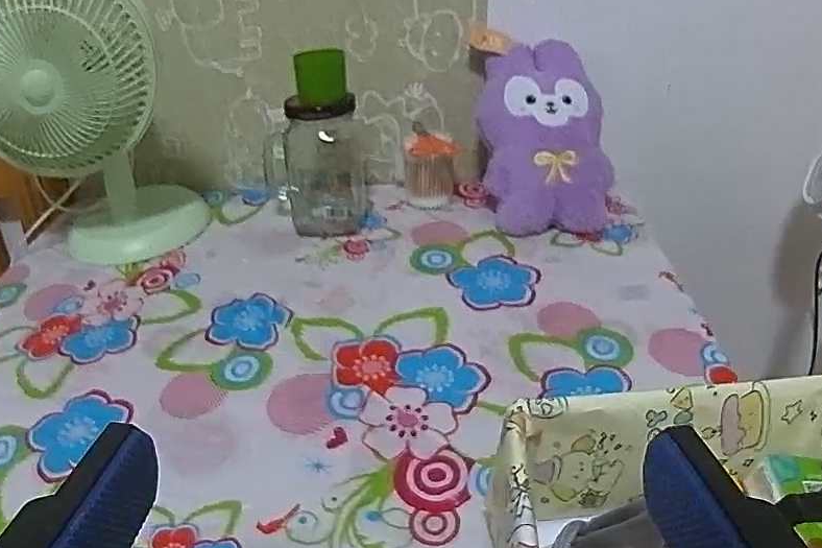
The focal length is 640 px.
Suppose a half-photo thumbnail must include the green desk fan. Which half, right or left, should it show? left
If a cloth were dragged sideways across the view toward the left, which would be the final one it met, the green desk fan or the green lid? the green desk fan
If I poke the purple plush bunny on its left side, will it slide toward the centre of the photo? no
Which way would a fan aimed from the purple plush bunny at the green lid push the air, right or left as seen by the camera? left
